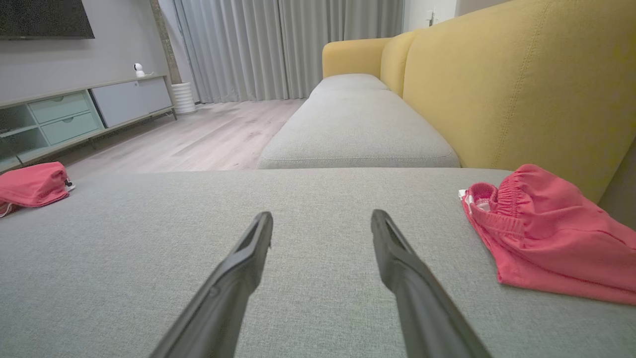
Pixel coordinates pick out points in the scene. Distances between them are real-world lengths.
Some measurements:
Distance from the point at (310,85) to the point at (125,341)? Tell me briefly. About 374.5 cm, straight-line.
What's the distance from my viewpoint to the point at (310,85)? Tell me briefly. Roughly 351.0 cm.
Is the point at (310,33) less than 190 cm out from the lens? no
From the camera's point of view, which is nearer: the point at (208,201) or the point at (418,97)? Answer in a sentence. The nearer one is the point at (208,201).
What's the distance from my viewpoint to the point at (170,235)? Tell me briefly. Looks like 30.6 cm.
What's the range from the camera to the point at (102,30)? Answer in a sentence. It's 222.8 cm away.
Measure the point at (310,33) to the point at (208,201), straight line. Answer in a sentence. I get 357.1 cm.
